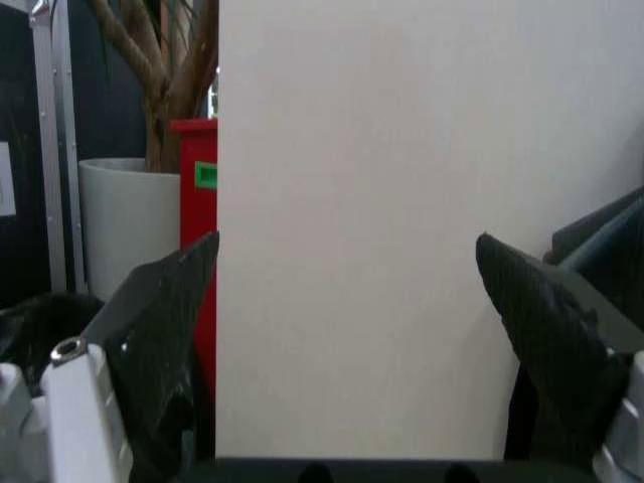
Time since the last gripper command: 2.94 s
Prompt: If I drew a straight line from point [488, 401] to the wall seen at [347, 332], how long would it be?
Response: 21.1 cm.

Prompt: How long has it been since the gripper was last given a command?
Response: 2.94 s

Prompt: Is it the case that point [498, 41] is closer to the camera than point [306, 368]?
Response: Yes.

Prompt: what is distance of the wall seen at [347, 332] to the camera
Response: 49.1 cm.

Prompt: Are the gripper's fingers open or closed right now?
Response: Open

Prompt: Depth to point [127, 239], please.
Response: 74.6 cm.

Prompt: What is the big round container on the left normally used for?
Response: Holding a plant

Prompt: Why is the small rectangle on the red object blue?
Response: The small rectangle on the red object is actually green, not blue.

